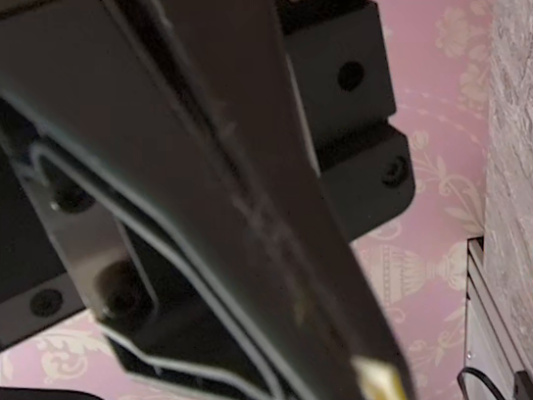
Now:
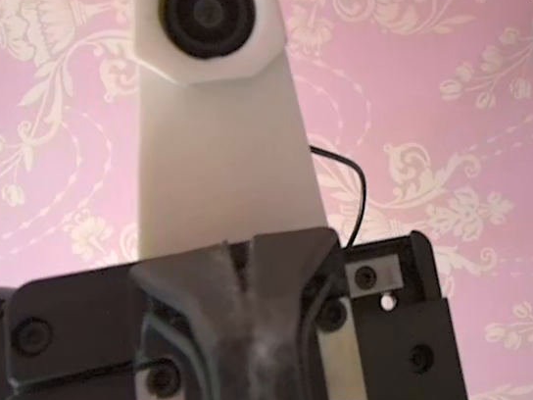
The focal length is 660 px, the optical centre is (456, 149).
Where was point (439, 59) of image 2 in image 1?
out of view
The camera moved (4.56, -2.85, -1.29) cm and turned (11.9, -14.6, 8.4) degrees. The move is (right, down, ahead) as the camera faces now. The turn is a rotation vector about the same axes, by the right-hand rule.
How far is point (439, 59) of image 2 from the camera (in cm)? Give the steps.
In image 1: out of view, so can't triangulate
Depth by eye ≈ 70.6 cm
